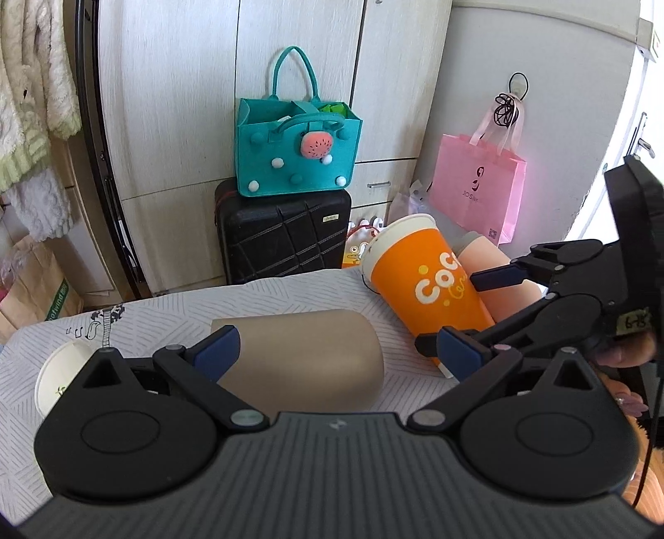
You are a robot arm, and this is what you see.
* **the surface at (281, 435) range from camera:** 5.3 cm
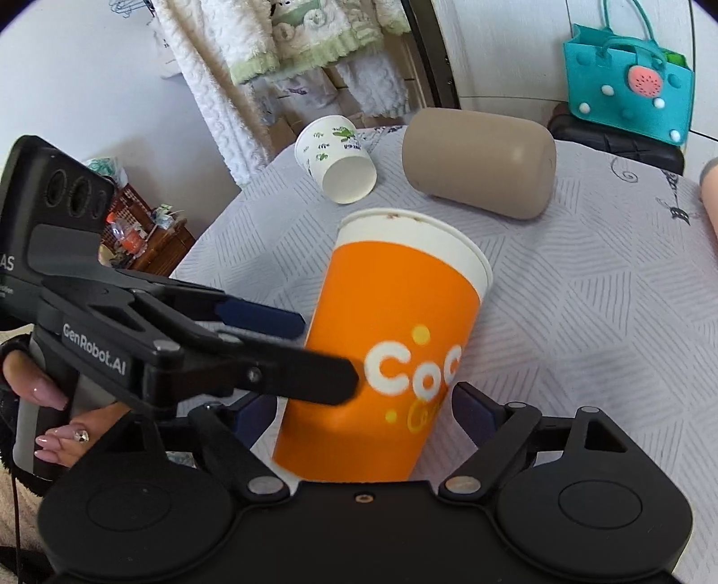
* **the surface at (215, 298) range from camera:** 19.4 cm
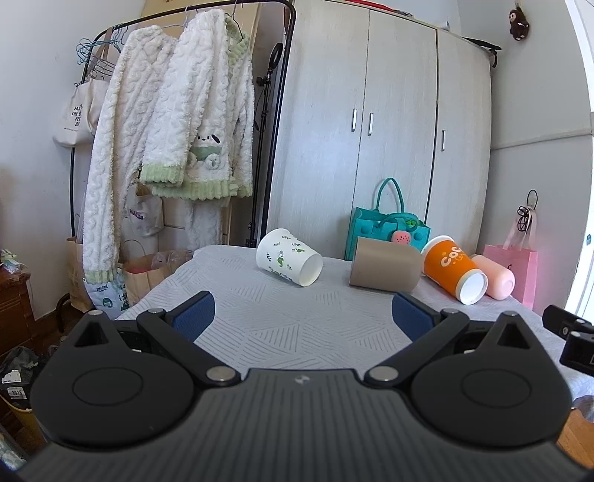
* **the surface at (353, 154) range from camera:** 110.6 cm
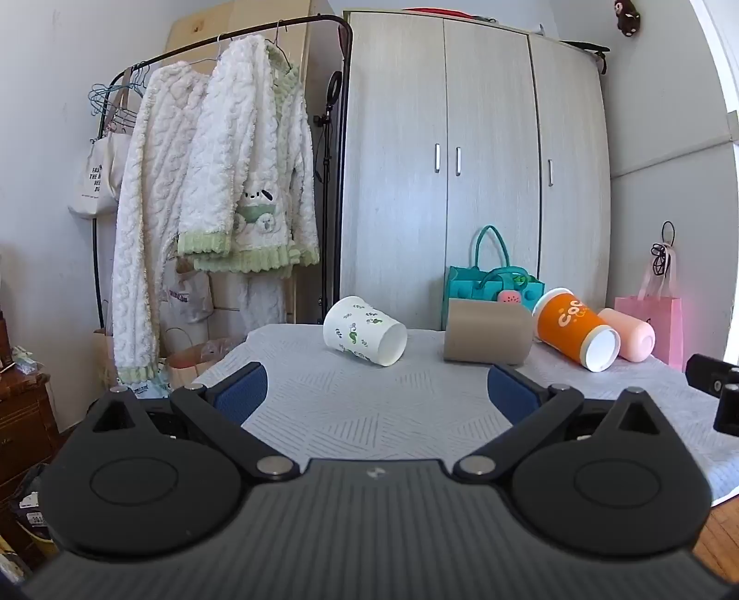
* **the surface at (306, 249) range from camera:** 105.0 cm
